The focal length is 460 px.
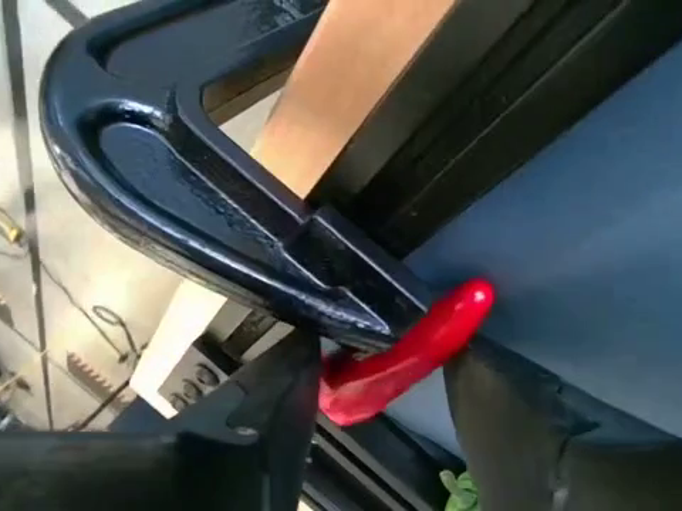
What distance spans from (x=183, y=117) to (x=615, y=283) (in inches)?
2.88

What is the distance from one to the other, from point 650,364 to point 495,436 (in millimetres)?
29

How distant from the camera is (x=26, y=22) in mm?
1422

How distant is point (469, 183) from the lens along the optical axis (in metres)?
0.07

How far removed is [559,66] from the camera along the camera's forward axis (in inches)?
2.01

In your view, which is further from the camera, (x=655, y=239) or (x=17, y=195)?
(x=17, y=195)

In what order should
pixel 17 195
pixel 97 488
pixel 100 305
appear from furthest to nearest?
pixel 100 305, pixel 17 195, pixel 97 488

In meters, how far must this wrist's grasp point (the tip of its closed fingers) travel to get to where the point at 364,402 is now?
0.02

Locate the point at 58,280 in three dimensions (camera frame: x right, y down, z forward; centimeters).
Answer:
(-157.5, 13.9, 256.7)

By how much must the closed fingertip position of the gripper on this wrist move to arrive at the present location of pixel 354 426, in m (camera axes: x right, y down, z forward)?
(-0.007, 0.029, 0.022)

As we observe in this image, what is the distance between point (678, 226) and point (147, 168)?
7.9 cm

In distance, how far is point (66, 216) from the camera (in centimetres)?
206.5

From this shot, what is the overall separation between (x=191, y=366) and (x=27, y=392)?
16.998 feet

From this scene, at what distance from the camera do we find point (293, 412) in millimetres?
75

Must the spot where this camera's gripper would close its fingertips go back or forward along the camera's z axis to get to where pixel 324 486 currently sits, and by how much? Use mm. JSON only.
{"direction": "forward", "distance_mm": 62}

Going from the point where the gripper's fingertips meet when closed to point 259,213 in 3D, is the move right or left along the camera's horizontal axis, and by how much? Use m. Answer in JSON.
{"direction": "left", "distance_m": 0.025}

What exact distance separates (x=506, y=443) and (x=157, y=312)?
89.61 inches

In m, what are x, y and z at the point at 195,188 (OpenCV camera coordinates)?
(-0.024, -0.011, 0.077)

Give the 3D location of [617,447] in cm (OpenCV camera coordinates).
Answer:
(2.9, 2.0, 4.7)

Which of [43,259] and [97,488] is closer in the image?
[97,488]

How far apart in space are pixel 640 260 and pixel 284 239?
0.183 ft

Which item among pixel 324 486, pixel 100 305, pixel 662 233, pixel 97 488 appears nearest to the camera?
pixel 97 488

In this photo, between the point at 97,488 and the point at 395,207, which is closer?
the point at 97,488

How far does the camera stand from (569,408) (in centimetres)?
6.4

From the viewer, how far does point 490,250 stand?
0.08m

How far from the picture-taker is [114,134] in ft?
0.24

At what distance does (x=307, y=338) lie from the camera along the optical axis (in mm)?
91
